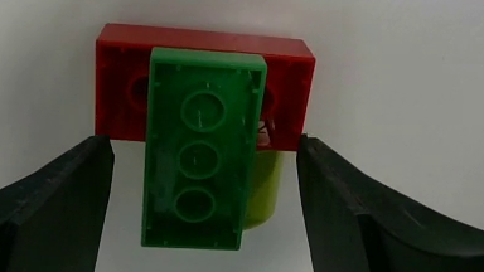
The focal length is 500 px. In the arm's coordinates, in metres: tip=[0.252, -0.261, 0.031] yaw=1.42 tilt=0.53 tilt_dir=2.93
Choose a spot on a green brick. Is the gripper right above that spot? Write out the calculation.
Green brick: at (204, 93)
Going straight down, the gripper lands at: (202, 146)
Gap right in the picture ≈ 0.001 m
Gap up in the picture ≈ 0.020 m
Picture right, in the arm's axes = (cos(yaw), sin(yaw)) = (cos(1.42), sin(1.42)) = (0.150, 0.989)
Picture up, in the arm's axes = (-sin(yaw), cos(yaw)) = (-0.989, 0.150)
Move = gap right × picture right + gap up × picture up = 0.001 × (0.150, 0.989) + 0.020 × (-0.989, 0.150) = (-0.020, 0.004) m
Goal = tip + move = (0.252, -0.261) + (-0.020, 0.004) = (0.232, -0.257) m
Length of the move = √((-0.020)² + 0.004²) = 0.02040 m
Lined up (within 0.02 m)? 0.02040 ≥ 0.02, so no
